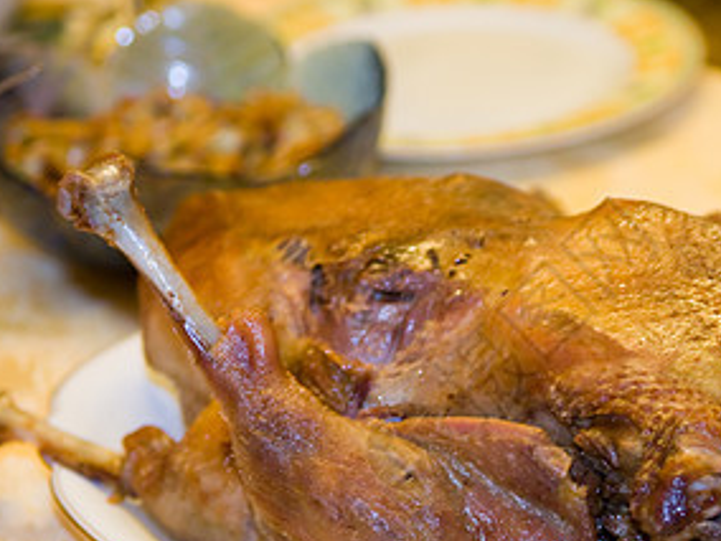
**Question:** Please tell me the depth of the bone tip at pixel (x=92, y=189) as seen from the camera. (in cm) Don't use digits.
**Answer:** seventy-one centimetres

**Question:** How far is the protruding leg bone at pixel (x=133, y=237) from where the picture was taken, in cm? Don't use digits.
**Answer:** seventy-two centimetres

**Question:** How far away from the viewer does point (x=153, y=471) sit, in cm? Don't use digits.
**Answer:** seventy-eight centimetres

